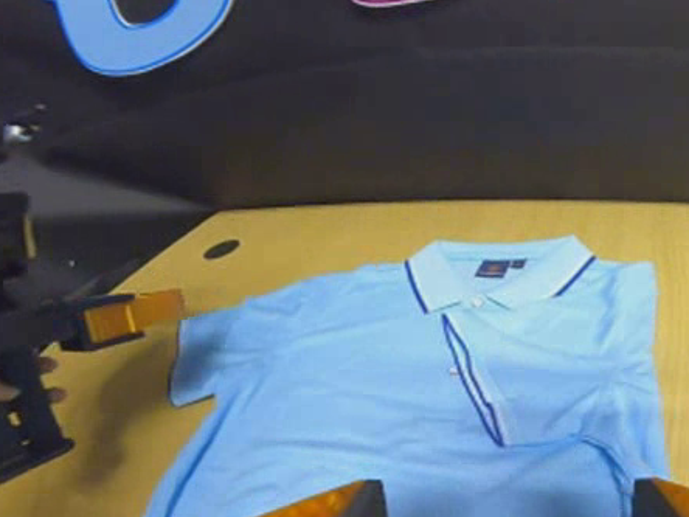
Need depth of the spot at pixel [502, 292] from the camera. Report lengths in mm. I'd say 411 mm.
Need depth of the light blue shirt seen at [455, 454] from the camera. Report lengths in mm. I'd say 280 mm.
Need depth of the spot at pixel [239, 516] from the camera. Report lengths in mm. I'd say 284 mm.
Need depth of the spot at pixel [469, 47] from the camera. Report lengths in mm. I'd say 411 mm.
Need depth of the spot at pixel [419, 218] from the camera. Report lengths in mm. I'd say 604 mm.
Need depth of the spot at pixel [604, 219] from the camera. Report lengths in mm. I'd say 477 mm.
